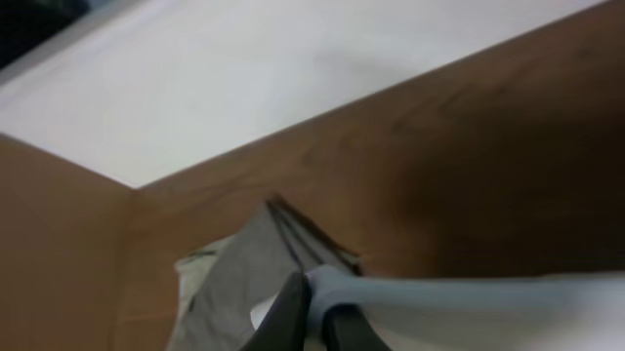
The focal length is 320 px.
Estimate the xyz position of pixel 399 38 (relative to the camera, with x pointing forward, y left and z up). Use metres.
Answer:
(0.580, -0.157, 0.253)

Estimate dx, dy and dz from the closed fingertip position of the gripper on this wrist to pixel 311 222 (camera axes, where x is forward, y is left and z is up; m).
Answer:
(0.530, 0.006, -0.059)

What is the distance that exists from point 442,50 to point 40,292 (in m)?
0.929

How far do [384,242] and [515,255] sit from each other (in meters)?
0.196

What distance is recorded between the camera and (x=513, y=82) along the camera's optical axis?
1.898 feet

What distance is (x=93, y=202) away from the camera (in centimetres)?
77.2

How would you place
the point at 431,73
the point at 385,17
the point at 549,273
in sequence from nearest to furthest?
the point at 549,273, the point at 385,17, the point at 431,73

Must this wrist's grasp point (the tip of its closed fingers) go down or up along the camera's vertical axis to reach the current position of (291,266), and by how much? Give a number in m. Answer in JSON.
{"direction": "down", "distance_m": 0.119}

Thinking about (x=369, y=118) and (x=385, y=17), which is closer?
(x=385, y=17)

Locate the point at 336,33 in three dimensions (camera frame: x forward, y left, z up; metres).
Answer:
(0.554, -0.038, 0.250)

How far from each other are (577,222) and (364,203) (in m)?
0.320

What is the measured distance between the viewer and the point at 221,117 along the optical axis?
694mm

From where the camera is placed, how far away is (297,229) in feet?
1.889

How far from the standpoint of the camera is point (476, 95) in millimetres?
598

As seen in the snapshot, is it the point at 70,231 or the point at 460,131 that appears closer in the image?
the point at 460,131

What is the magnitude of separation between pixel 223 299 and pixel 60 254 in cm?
41.0

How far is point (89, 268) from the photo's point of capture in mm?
714

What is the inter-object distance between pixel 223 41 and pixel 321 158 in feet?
0.962

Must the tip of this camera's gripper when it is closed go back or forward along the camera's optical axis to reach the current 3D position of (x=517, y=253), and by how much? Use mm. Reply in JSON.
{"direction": "forward", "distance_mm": 373}

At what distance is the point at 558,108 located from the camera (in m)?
0.529

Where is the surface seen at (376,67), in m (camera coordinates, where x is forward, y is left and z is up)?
(0.634, -0.124, 0.217)

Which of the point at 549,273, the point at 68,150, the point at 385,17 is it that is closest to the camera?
the point at 549,273

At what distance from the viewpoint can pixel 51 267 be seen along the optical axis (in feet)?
2.135

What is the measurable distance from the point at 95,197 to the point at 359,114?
2.219ft

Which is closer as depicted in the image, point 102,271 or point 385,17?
point 385,17

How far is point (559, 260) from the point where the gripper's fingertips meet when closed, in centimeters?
49.9

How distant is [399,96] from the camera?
2.181 feet
